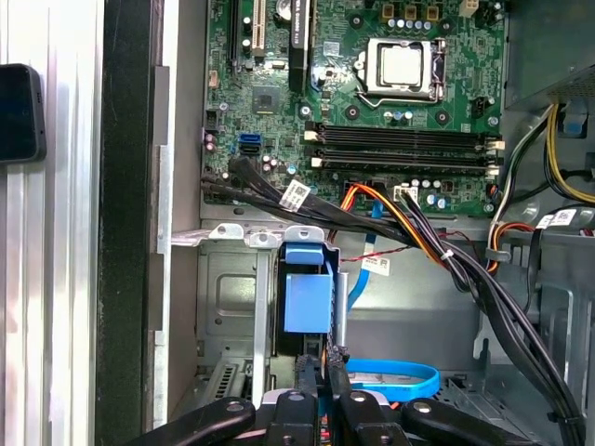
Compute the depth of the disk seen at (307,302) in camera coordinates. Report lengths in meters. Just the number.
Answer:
0.164
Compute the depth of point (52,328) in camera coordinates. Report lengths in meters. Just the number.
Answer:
0.315
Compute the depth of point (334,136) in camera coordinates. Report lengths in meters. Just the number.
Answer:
0.291
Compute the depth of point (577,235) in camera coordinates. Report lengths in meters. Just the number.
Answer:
0.222
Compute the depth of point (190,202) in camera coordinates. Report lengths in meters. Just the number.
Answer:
0.268
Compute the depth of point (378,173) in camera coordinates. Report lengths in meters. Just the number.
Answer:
0.297
